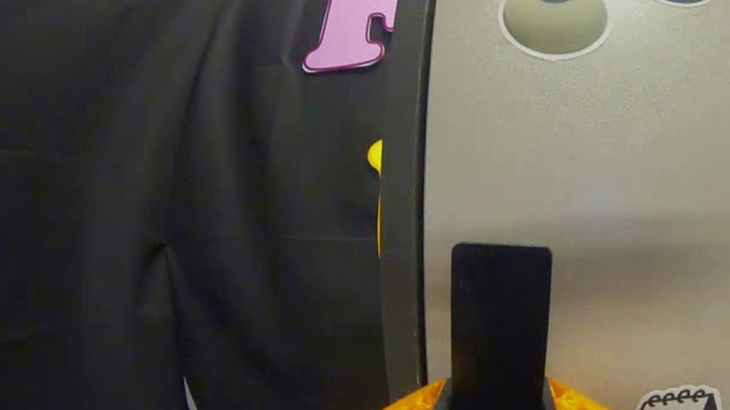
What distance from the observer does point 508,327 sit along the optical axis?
11.1 centimetres

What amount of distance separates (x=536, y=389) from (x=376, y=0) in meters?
0.847

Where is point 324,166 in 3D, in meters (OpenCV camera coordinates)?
(-0.085, -0.086, 0.782)

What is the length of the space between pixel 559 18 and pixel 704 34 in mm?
63

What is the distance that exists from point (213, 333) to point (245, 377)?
0.477 ft

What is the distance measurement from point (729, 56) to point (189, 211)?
103.1cm

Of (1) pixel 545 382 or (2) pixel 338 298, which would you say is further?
(2) pixel 338 298

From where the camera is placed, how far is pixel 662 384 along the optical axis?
0.343ft

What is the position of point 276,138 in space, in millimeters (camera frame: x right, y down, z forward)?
(-203, -162, 838)

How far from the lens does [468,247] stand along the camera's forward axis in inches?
4.58

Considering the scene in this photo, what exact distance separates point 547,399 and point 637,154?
10.6cm

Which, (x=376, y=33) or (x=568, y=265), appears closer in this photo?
(x=568, y=265)

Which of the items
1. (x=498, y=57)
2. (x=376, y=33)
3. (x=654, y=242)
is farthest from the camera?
(x=376, y=33)

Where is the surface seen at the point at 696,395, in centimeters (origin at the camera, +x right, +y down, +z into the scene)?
(12.6, 9.2, 9.6)

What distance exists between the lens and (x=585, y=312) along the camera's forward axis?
12.3 centimetres

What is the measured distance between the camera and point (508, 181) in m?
0.139

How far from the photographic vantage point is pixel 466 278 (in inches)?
4.56

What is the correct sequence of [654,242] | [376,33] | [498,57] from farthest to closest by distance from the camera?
[376,33] > [498,57] > [654,242]

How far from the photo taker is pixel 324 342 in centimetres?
78.0

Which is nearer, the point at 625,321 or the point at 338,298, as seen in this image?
the point at 625,321

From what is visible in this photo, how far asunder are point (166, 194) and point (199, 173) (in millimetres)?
127

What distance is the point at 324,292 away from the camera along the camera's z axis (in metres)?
0.777

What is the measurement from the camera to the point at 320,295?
30.73 inches
